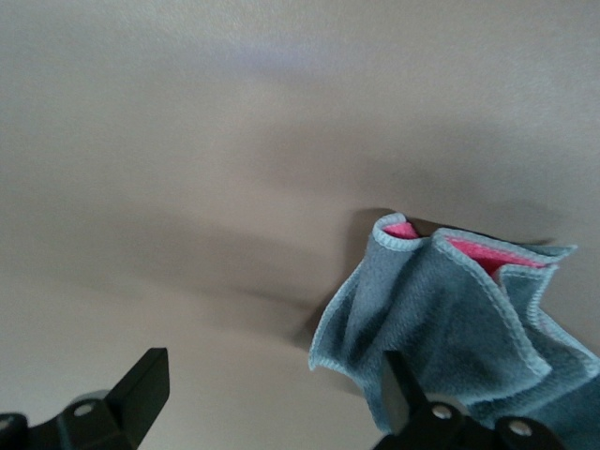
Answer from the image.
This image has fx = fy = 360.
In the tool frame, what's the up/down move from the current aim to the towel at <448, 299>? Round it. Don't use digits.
up by two centimetres
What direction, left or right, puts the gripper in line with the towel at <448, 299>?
right
